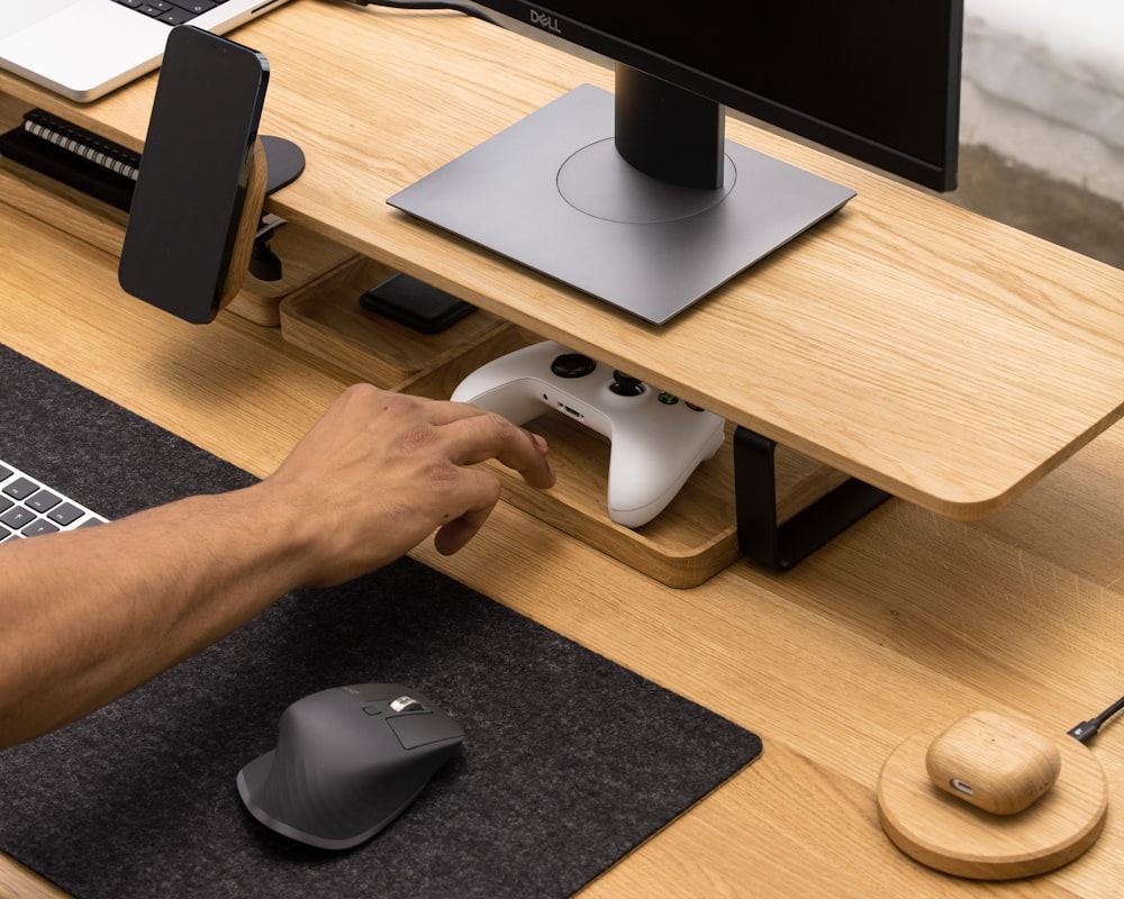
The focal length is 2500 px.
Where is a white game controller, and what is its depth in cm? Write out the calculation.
Position in the image: (609, 412)
Endpoints: (488, 363), (697, 466)
Apparent size = sqrt((697 - 488)**2 + (466 - 363)**2) = 233 px
Real size ~ 12.4 cm
Distance = focal length * real size / apparent size = 2500 * 12.4 / 233 = 133.0 cm
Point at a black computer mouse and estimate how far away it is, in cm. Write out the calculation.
Position in the image: (349, 762)
Endpoints: (250, 811), (445, 715)
Apparent size = sqrt((445 - 250)**2 + (811 - 715)**2) = 217 px
Real size ~ 10.0 cm
Distance = focal length * real size / apparent size = 2500 * 10.0 / 217 = 115.2 cm
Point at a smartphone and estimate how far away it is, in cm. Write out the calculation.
Position in the image: (195, 175)
Endpoints: (172, 312), (217, 36)
Apparent size = sqrt((217 - 172)**2 + (312 - 36)**2) = 280 px
Real size ~ 15.6 cm
Distance = focal length * real size / apparent size = 2500 * 15.6 / 280 = 139.3 cm
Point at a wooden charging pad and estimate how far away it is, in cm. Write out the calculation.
Position in the image: (986, 831)
Endpoints: (878, 810), (1103, 822)
Apparent size = sqrt((1103 - 878)**2 + (822 - 810)**2) = 225 px
Real size ~ 10.2 cm
Distance = focal length * real size / apparent size = 2500 * 10.2 / 225 = 113.3 cm
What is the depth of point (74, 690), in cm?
113.3
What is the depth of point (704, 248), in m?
1.34
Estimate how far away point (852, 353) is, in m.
1.28
